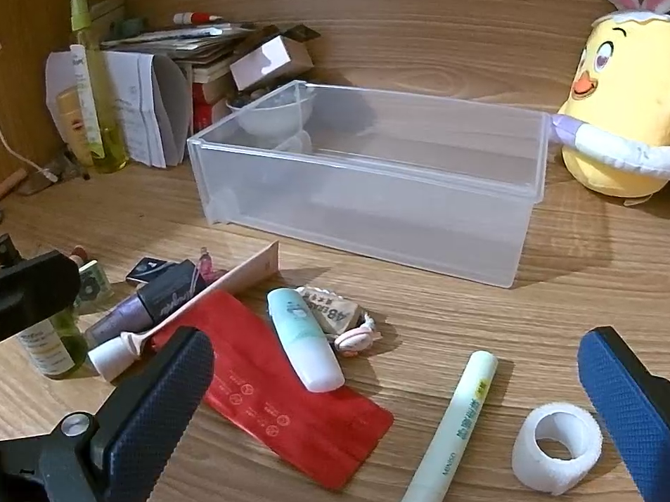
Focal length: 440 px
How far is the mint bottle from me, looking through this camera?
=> 8.2 inches.
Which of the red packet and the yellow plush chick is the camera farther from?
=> The yellow plush chick.
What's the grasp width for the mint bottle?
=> 0.9 inches.
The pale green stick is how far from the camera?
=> 6.8 inches.
